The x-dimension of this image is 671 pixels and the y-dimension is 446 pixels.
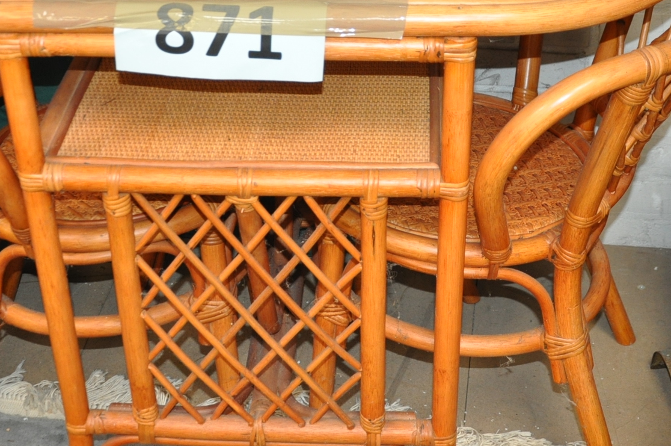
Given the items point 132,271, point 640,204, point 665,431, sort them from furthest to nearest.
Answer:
point 640,204 > point 665,431 > point 132,271

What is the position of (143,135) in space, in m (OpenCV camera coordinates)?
(-0.23, -0.10, 1.29)

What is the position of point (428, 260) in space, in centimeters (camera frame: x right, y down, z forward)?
(12, 5, 136)

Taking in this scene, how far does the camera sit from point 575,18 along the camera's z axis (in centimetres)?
109

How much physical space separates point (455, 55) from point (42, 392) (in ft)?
3.22

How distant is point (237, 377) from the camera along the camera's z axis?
1.47m

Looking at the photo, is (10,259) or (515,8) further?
(10,259)

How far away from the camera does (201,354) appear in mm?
1821

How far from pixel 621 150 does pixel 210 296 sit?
531 mm

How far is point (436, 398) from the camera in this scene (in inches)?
54.1

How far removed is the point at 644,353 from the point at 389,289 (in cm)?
45

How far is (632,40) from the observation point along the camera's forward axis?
1.80 meters

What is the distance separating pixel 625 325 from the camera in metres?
1.82

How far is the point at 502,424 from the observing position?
5.55 ft

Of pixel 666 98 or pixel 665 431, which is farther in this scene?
pixel 665 431

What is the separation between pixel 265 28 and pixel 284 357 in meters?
0.44

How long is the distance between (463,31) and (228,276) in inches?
17.9

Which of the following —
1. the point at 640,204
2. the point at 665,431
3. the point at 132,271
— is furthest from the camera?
the point at 640,204

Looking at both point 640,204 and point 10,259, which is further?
point 640,204

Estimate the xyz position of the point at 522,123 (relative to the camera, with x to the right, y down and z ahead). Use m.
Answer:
(0.20, -0.11, 1.15)

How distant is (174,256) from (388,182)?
630 millimetres

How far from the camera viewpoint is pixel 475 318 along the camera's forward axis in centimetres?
190

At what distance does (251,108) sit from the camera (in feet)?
4.38
